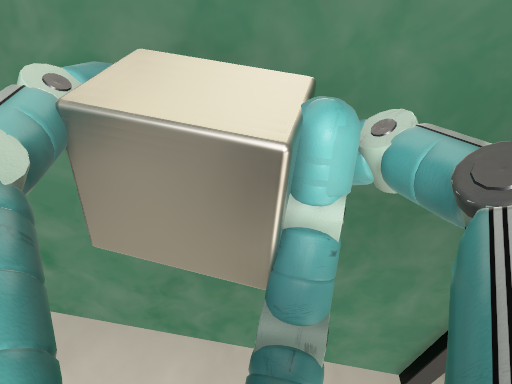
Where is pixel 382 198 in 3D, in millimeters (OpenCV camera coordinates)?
(102, 5, 320)

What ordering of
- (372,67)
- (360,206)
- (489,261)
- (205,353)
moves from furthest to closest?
(205,353) > (360,206) > (372,67) > (489,261)

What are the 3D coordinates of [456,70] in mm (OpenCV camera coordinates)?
(127, -77, 251)

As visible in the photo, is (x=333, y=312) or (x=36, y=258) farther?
(x=333, y=312)

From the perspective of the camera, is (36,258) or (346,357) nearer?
(36,258)

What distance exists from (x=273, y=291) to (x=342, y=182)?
3.3cm

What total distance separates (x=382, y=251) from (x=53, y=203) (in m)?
0.291

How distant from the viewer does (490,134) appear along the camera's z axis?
27.9cm

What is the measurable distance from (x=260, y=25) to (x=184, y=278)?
254 mm

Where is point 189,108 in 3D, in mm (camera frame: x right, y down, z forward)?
(-15, -19, 91)

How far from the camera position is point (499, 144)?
77mm

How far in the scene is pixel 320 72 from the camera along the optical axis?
0.838 feet

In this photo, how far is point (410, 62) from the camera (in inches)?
9.81

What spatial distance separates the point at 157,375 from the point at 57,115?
1.714 metres

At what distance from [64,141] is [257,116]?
46 millimetres

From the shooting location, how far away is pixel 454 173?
78 mm

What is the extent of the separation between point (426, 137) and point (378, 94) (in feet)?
0.610

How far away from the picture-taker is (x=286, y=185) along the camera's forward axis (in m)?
0.089

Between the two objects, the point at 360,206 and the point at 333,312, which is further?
the point at 333,312

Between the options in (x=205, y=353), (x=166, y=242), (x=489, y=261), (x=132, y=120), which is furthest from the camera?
(x=205, y=353)

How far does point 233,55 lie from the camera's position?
251 millimetres

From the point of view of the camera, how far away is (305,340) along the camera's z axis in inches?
3.92

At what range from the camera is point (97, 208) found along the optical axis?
108 mm
